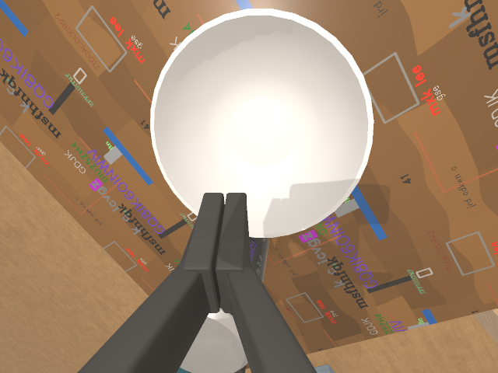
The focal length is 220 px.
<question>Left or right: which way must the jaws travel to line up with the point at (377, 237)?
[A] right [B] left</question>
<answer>A</answer>
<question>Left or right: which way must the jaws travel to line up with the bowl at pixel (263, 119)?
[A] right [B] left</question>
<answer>A</answer>
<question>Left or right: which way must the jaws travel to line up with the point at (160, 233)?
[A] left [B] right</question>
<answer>A</answer>
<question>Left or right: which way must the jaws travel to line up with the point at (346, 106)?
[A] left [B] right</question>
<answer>B</answer>
